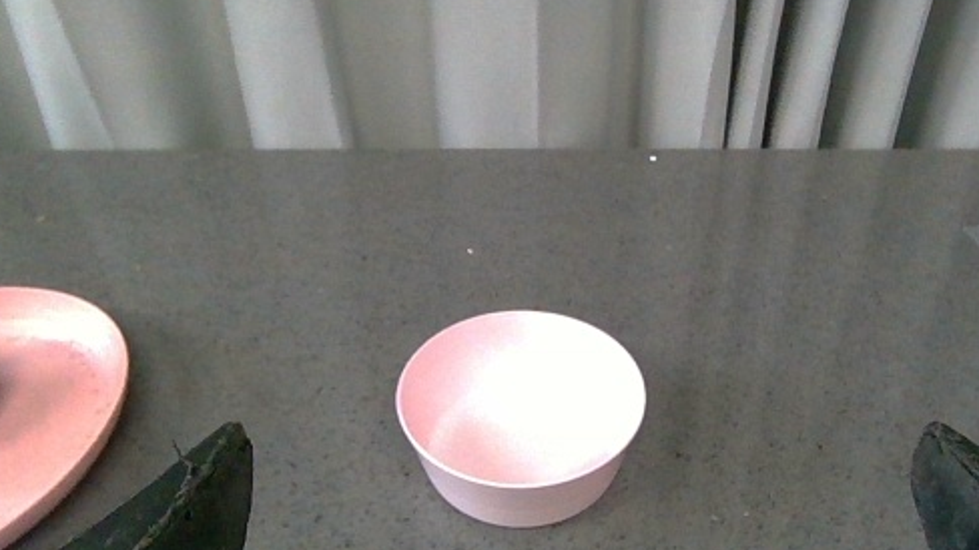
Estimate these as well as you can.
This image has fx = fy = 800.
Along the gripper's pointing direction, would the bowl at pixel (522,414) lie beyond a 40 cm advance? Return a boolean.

False

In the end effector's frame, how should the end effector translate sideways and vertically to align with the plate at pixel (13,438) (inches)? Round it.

Left 11 in; down 8 in.

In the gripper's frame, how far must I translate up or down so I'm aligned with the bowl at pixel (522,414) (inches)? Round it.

Down 9 in.

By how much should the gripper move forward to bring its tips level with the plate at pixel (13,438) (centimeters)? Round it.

24 cm.

